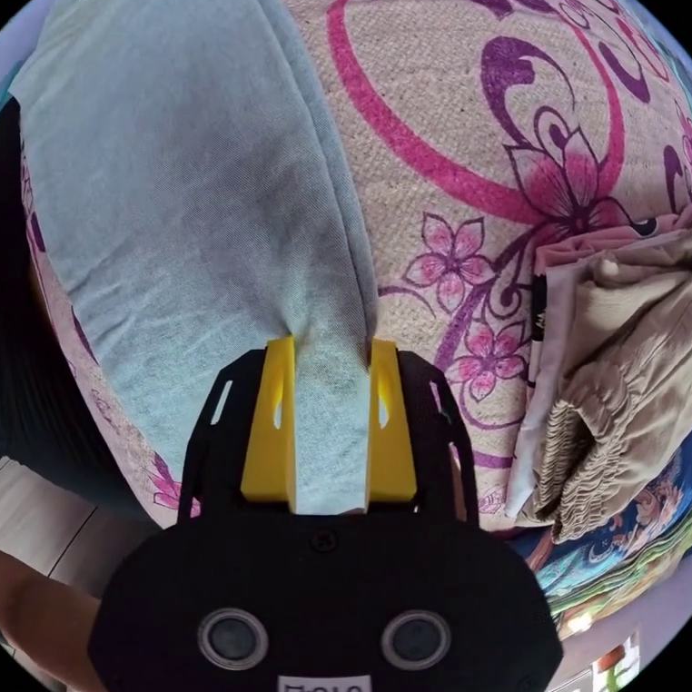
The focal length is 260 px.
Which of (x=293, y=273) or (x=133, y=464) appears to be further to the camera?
(x=133, y=464)

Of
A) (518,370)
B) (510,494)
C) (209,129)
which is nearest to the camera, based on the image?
(209,129)

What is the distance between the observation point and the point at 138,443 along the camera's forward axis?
0.688 feet

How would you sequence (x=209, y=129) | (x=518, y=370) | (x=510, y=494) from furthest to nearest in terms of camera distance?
(x=510, y=494) → (x=518, y=370) → (x=209, y=129)

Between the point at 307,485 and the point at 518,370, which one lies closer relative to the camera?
the point at 518,370

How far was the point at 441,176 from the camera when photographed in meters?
0.123

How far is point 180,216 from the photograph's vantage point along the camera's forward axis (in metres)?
0.130

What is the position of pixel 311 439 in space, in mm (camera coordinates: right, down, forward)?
(-26, 73, 191)

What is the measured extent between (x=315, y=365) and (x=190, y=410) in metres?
0.118

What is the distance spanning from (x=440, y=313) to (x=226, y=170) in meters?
0.157

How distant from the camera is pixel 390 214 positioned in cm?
13.3

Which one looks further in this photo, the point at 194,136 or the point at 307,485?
the point at 307,485

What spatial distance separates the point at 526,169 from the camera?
115mm

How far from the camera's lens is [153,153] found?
10.9cm

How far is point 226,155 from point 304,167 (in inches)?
1.94

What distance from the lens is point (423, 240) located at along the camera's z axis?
0.137 metres

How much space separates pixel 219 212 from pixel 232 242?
0.068ft

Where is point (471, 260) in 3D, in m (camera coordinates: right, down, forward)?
(0.076, -0.051, 0.140)

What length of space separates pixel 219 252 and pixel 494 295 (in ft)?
0.572

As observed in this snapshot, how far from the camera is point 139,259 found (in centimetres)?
13.9

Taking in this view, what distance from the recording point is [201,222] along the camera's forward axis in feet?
0.436

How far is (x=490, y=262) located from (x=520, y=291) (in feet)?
0.097

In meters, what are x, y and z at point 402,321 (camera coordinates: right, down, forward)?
(0.035, -0.015, 0.156)
